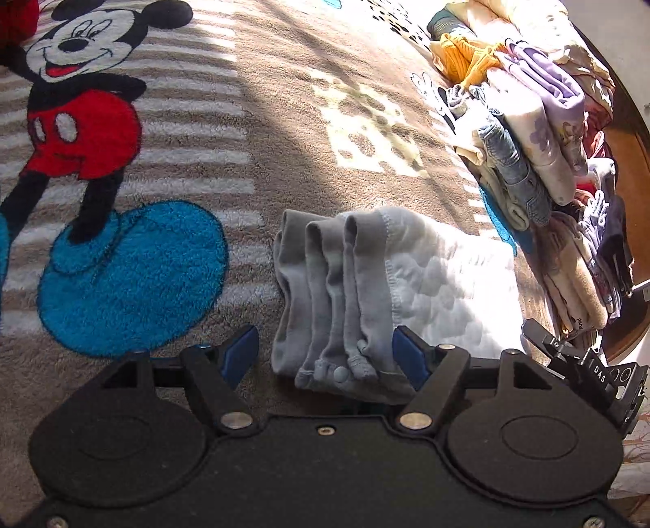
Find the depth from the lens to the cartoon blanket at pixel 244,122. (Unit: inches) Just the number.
8.2
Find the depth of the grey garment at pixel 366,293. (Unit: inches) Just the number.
6.1
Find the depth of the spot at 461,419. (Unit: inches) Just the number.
2.2
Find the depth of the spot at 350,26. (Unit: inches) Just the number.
15.4
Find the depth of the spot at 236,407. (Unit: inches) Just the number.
2.5
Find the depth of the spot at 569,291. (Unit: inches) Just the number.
18.8
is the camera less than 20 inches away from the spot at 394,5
No.
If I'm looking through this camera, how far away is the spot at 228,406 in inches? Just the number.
2.5
